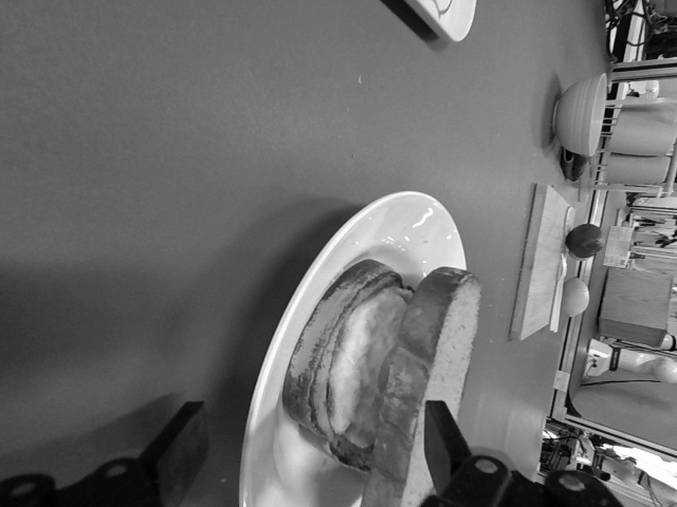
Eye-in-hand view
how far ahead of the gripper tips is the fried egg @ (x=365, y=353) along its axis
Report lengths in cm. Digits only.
3.5
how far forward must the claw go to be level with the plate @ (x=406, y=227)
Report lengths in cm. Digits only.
7.9
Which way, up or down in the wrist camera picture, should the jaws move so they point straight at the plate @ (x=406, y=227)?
up
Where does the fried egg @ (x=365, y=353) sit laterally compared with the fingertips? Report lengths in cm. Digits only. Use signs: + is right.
2.2
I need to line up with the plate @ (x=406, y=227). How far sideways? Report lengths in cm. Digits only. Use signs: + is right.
4.7
